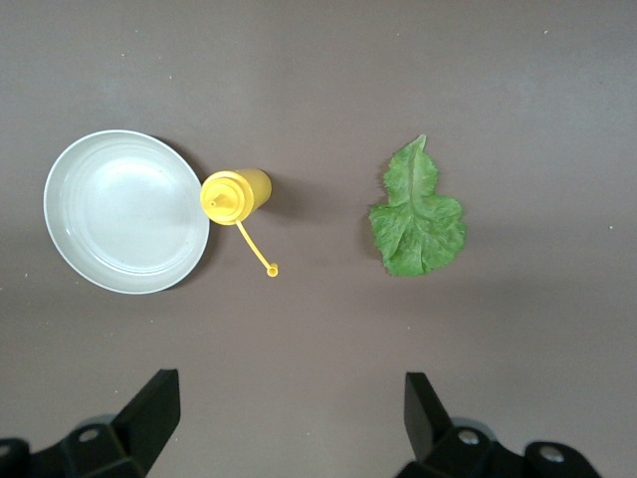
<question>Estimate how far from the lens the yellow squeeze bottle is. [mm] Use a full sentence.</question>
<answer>In this image, the depth of the yellow squeeze bottle is roughly 325 millimeters.</answer>
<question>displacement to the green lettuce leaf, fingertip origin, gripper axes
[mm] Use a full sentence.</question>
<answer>To bring the fingertips to the green lettuce leaf, the gripper must move 133 millimeters to the right, 39 millimeters up and 309 millimeters forward.</answer>
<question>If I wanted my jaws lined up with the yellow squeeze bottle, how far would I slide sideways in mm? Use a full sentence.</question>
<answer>To be in line with the yellow squeeze bottle, the fingertips should slide 61 millimeters to the left.</answer>
